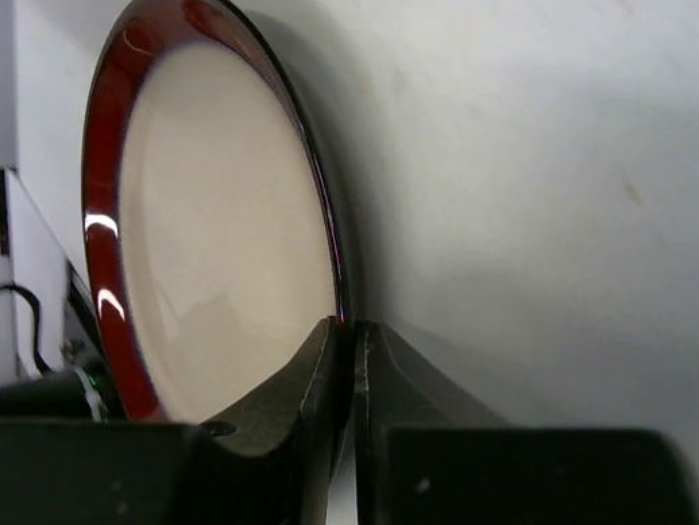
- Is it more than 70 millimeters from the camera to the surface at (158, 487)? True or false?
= False
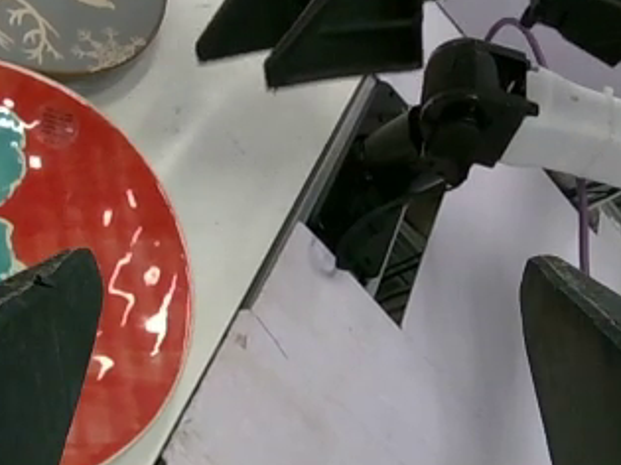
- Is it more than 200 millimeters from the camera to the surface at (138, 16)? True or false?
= True
